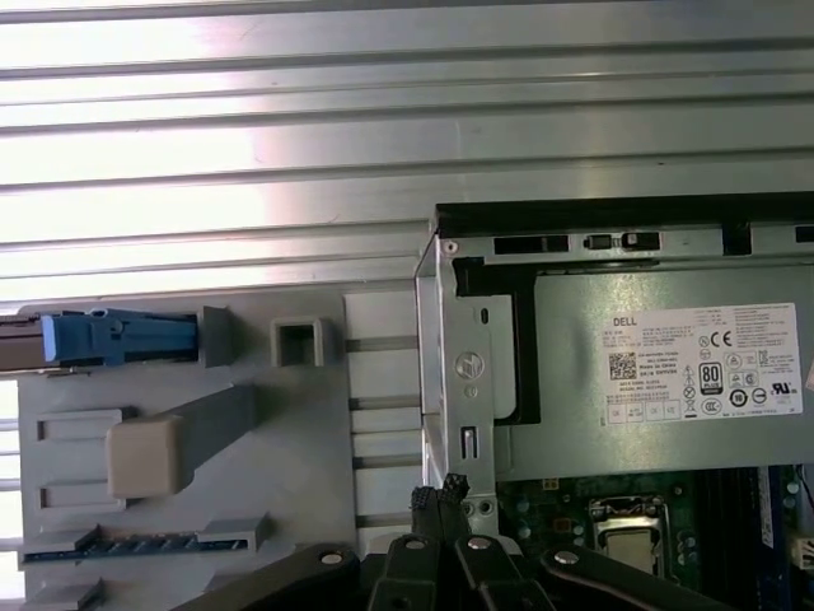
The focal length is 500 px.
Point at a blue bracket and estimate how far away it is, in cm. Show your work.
Location: (111, 337)
Edge pixels: (119, 309), (119, 364)
Size in pixels = 364 − 309 = 55 px
Real size ≈ 2.4 cm
Distance from the camera = focal length × real size ÷ size in pixels = 500 × 2.4 ÷ 55 = 21.8 cm
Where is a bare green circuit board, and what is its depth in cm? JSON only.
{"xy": [543, 512], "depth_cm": 32.4}
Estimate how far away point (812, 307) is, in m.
0.19
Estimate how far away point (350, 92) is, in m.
0.35
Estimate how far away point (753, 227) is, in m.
0.18
